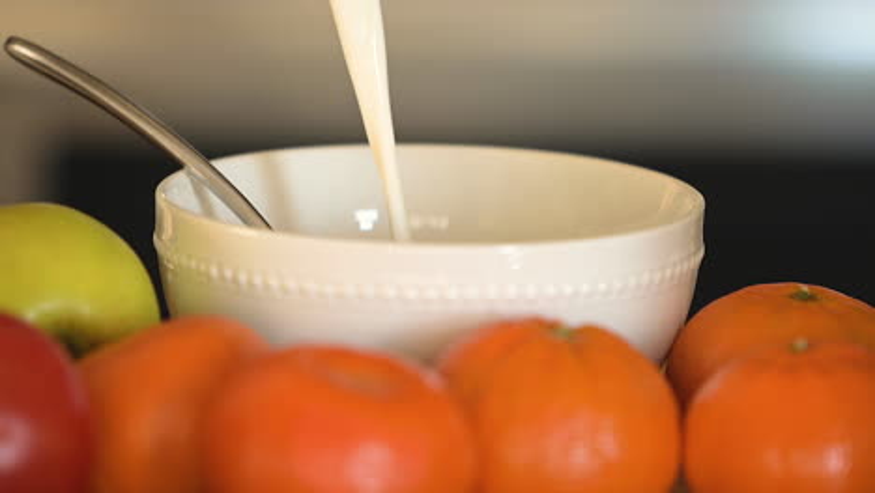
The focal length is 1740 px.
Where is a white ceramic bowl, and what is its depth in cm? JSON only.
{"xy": [451, 254], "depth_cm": 46.9}
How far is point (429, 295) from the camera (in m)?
0.472
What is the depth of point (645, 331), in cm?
50.7
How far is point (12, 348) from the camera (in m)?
0.407
